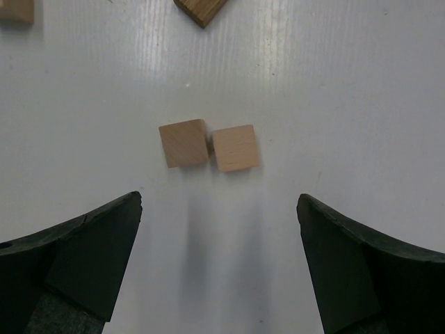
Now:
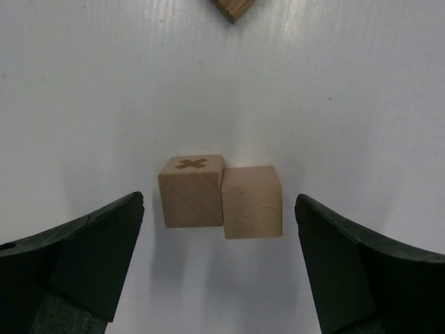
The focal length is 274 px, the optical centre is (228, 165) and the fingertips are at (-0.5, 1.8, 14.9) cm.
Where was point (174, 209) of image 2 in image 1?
[172, 151]
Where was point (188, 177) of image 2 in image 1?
[180, 126]
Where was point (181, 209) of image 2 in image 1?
[178, 151]
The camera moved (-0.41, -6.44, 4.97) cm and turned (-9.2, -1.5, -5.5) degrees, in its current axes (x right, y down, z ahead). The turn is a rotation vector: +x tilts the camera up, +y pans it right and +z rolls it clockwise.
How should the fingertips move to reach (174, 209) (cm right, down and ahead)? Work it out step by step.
In image 1: (172, 151)
Lens distortion: small
Without the rotation = (172, 151) rotated by (9.2, 1.5, 5.5) degrees = (182, 101)
Disparity in y = 101 - 209 = -108 px
Pixels from centre = 101 - 165 = -64 px
Depth = (focal length * move down - pixels from centre * move ahead) / disparity = (274 * (-6.44) - (-64) * 4.97) / (-108) = (-1764.56 - (-318.08)) / (-108) = -1446.48 / (-108) = 13.4 cm
Right of the camera = (x - centre x) * depth / focal length = (174 - 228) * 13.4 / 274 = -2.6 cm
Down from the camera = (y - centre y) * depth / focal length = (209 - 165) * 13.4 / 274 = 2.2 cm
Offset = (right, down, depth) - fingertips = (-2.6, 2.2, 13.4) - (-0.5, 1.8, 14.9) = (-2.1, 0.4, -1.5) cm
Between the fingers? maybe
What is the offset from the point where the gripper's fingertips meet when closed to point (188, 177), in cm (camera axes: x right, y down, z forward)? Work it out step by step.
In image 1: (180, 126)
Lens distortion: small
Without the rotation = (180, 126) rotated by (9.2, 1.5, 5.5) degrees = (192, 76)
Disparity in y = 76 - 177 = -101 px
Pixels from centre = 76 - 165 = -89 px
Depth = (focal length * move down - pixels from centre * move ahead) / disparity = (274 * (-6.44) - (-89) * 4.97) / (-101) = (-1764.56 - (-442.33)) / (-101) = -1322.23 / (-101) = 13.1 cm
Right of the camera = (x - centre x) * depth / focal length = (188 - 228) * 13.1 / 274 = -1.9 cm
Down from the camera = (y - centre y) * depth / focal length = (177 - 165) * 13.1 / 274 = 0.6 cm
Offset = (right, down, depth) - fingertips = (-1.9, 0.6, 13.1) - (-0.5, 1.8, 14.9) = (-1.4, -1.2, -1.8) cm
Between the fingers? no
